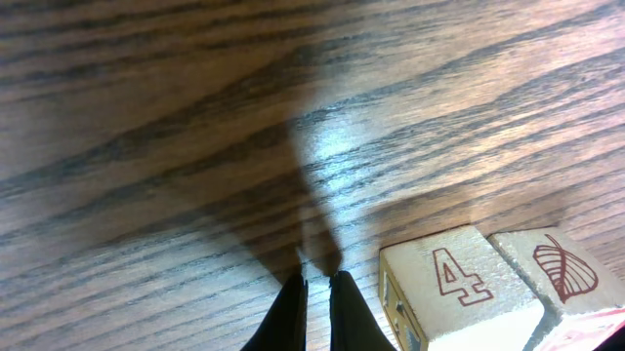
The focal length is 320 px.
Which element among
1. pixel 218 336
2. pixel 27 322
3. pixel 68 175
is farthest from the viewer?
pixel 218 336

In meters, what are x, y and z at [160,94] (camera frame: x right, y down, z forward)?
(-0.027, -0.014, 0.055)

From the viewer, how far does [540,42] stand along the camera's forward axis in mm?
66

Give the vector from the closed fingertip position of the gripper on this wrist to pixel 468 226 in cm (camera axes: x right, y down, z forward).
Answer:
(4.9, -1.8, 0.3)

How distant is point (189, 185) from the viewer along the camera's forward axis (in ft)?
0.22

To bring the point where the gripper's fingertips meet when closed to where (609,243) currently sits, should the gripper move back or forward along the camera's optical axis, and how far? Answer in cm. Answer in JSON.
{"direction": "forward", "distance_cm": 3.2}

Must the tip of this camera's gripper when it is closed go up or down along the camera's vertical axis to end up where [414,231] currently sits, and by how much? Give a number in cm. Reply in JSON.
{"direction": "up", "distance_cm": 1.7}

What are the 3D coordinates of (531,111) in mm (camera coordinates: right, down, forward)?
(53, -16, 77)

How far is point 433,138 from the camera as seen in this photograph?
75mm

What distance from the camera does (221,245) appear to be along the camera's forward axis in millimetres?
80

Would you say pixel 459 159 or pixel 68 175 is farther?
pixel 459 159

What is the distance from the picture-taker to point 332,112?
0.213 ft

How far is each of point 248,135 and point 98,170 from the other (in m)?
0.03

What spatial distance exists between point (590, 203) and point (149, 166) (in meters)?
0.14

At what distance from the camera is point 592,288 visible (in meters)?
0.09

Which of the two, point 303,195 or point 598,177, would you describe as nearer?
point 303,195

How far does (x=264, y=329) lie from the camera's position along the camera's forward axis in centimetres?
6.3

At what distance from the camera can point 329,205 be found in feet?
0.26

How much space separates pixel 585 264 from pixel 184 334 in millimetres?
126

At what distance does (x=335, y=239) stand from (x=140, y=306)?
0.187 feet

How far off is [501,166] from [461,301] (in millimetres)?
38

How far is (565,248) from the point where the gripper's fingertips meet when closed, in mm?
84

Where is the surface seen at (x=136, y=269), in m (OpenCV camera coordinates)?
(-0.044, 0.023, 0.078)

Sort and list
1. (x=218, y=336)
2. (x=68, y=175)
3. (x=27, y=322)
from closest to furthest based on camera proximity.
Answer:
(x=68, y=175), (x=27, y=322), (x=218, y=336)

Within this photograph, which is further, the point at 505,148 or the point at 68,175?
the point at 505,148

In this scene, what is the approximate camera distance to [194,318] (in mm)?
95
